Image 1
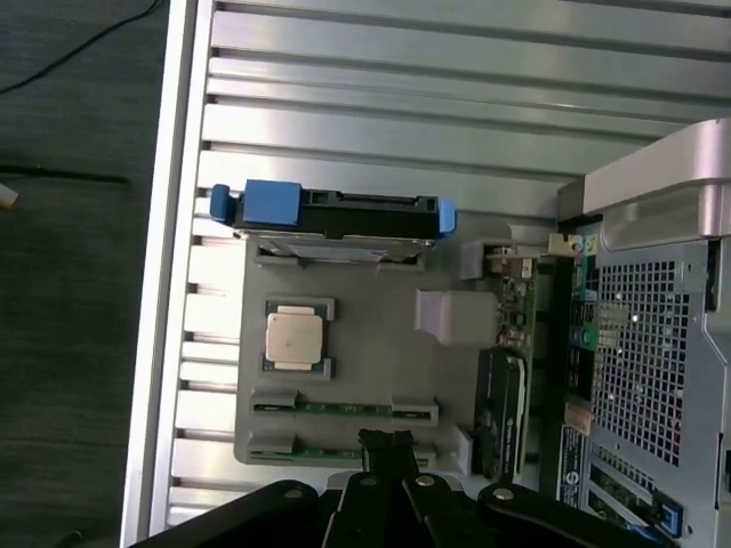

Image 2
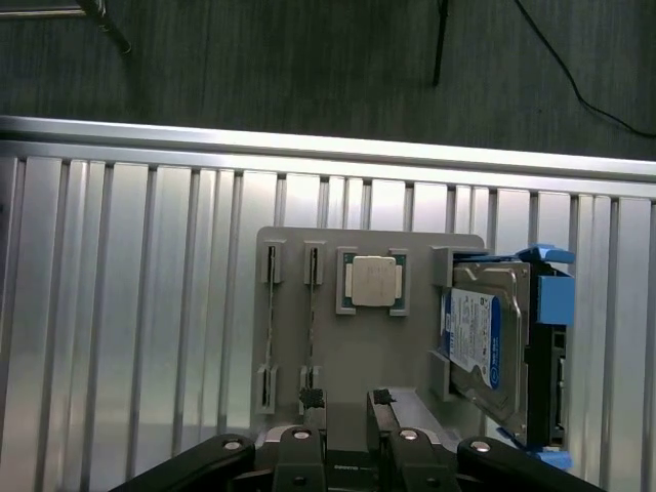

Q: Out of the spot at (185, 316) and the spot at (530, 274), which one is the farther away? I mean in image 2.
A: The spot at (185, 316).
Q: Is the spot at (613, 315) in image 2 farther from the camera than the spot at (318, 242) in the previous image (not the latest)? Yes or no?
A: Yes.
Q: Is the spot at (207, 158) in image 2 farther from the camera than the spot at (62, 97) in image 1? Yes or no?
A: No.
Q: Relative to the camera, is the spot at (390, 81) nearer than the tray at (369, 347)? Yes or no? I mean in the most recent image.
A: No.
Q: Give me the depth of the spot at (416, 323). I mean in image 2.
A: About 365 millimeters.
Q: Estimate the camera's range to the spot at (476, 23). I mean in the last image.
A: About 1278 millimeters.
